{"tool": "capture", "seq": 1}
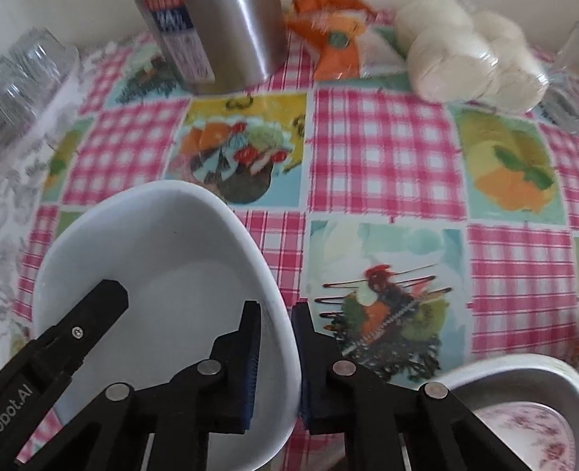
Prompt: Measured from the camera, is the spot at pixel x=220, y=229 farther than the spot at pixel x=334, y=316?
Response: No.

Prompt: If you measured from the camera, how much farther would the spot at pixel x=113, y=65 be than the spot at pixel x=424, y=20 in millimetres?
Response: That's about 120 millimetres.

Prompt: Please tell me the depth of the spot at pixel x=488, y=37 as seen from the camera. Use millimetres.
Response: Approximately 183 millimetres.

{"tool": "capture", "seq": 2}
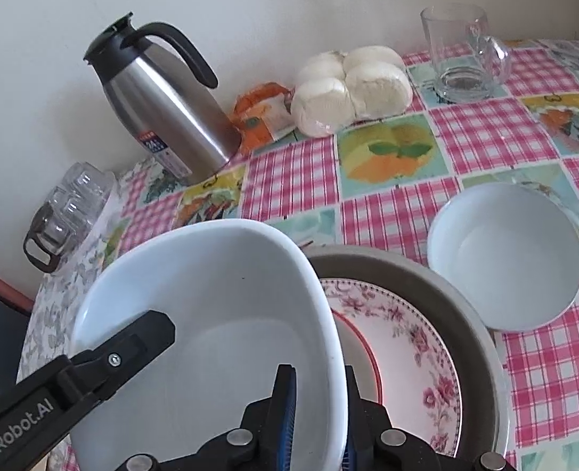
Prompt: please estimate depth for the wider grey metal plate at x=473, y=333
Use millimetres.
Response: It's about 159 millimetres away.

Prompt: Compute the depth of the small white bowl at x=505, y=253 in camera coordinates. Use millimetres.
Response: Somewhere near 205 millimetres.

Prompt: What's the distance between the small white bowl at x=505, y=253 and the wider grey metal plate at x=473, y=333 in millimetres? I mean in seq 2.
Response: roughly 85 millimetres

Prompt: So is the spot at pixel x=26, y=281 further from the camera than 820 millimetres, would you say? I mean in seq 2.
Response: Yes.

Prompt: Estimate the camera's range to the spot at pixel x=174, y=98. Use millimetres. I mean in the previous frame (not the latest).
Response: 271 millimetres, roughly.

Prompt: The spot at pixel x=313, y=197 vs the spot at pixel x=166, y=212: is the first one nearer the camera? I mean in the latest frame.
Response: Yes.

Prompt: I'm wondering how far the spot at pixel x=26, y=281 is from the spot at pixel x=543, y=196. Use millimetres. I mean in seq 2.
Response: Looks like 1710 millimetres.

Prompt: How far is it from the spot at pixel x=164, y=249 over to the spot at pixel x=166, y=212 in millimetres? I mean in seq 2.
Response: That's roughly 381 millimetres.

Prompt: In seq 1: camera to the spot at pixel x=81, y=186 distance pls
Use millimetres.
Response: It's 245 millimetres away.

